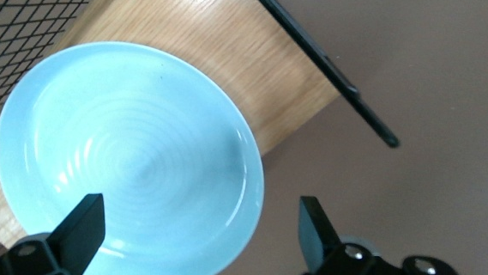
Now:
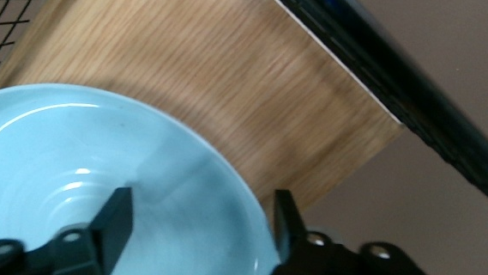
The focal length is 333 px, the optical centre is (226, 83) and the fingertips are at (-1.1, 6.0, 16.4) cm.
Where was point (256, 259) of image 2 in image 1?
[245, 181]
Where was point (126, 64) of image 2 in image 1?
[154, 36]
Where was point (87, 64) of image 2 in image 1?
[126, 34]
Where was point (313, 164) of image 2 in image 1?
[278, 114]
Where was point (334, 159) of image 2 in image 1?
[293, 111]
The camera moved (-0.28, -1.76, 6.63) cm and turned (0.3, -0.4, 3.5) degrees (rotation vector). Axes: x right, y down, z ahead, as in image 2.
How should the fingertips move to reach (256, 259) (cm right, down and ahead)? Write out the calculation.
Match in image 1: (245, 181)
Lens distortion: small
Corrected for the turn = (245, 181) rotated by (-0.3, 0.4, -3.5) degrees = (253, 182)
Parallax in y = 182 − 259 = -77 px
Pixels from centre = 182 − 83 = 99 px
Depth = (focal length × move down − pixels from centre × move ahead) ÷ parallax = (333 × (-1.76) − 99 × 6.63) ÷ (-77) = (-586.08 − 656.37) ÷ (-77) = -1242.45 ÷ (-77) = 16.1 cm
Right of the camera = (x − centre x) × depth ÷ focal length = (256 − 226) × 16.1 ÷ 333 = 1.5 cm
Down from the camera = (y − centre y) × depth ÷ focal length = (259 − 83) × 16.1 ÷ 333 = 8.5 cm
Offset = (right, down, depth) − fingertips = (1.5, 8.5, 16.1) − (-1.1, 6.0, 16.4) = (2.6, 2.5, -0.3) cm
Would the fingertips close on that exact spot? no
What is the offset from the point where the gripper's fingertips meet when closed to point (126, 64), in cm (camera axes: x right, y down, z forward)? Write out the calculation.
Match in image 1: (154, 36)
Lens distortion: small
Corrected for the turn = (154, 36) rotated by (-0.3, 0.4, -3.5) degrees = (154, 42)
Parallax in x = 154 − 126 = 28 px
Pixels from centre = 154 − 226 = -72 px
Depth = (focal length × move right − pixels from centre × move ahead) ÷ parallax = (333 × (-0.28) − (-72) × 6.63) ÷ 28 = (-93.24 − (-477.36)) ÷ 28 = 384.12 ÷ 28 = 13.7 cm
Right of the camera = (x − centre x) × depth ÷ focal length = (126 − 226) × 13.7 ÷ 333 = -4.1 cm
Down from the camera = (y − centre y) × depth ÷ focal length = (64 − 83) × 13.7 ÷ 333 = -0.8 cm
Offset = (right, down, depth) − fingertips = (-4.1, -0.8, 13.7) − (-1.1, 6.0, 16.4) = (-3.0, -6.8, -2.7) cm
Would the fingertips close on that exact spot? no
